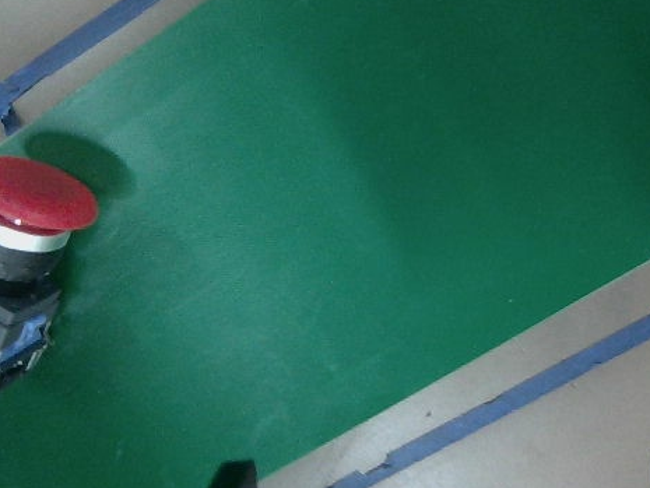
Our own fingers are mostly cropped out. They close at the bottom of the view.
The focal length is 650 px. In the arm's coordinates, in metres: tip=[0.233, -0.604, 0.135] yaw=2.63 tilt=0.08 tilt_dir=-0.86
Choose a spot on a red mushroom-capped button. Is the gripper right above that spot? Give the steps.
Red mushroom-capped button: at (28, 193)
Where the gripper would land: (453, 388)
Error right in the image ≈ -0.140 m
Error up in the image ≈ 0.071 m
Image right, in the arm's axes = (cos(yaw), sin(yaw)) = (cos(2.63), sin(2.63)) = (-0.872, 0.490)
Image up, in the arm's axes = (-sin(yaw), cos(yaw)) = (-0.490, -0.872)
Move = error right * image right + error up * image up = -0.140 * (-0.872, 0.490) + 0.071 * (-0.490, -0.872) = (0.087, -0.131) m
Target = tip + move = (0.233, -0.604) + (0.087, -0.131) = (0.320, -0.735) m
Distance to move = sqrt(0.087^2 + (-0.131)^2) = 0.157 m
Lined up (within 0.02 m)? 0.157 >= 0.02, so no
